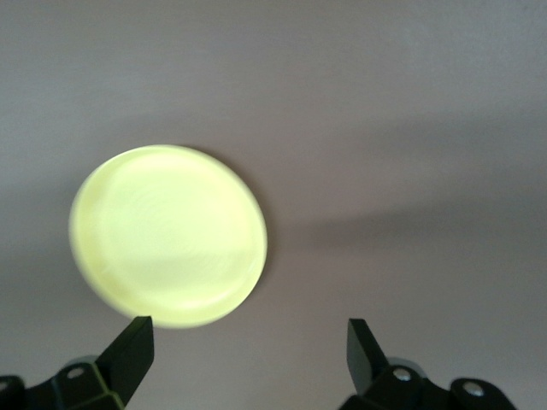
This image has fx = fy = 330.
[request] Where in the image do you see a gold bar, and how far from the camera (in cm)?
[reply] I can't tell, because I don't see any gold bar.
[request] how far away is the surface at (202,248) from the camera in this shot
[reply] around 33 cm
[request] Give a pixel on a yellow plate, and its distance along the optical axis in cm.
[reply] (167,237), 33 cm
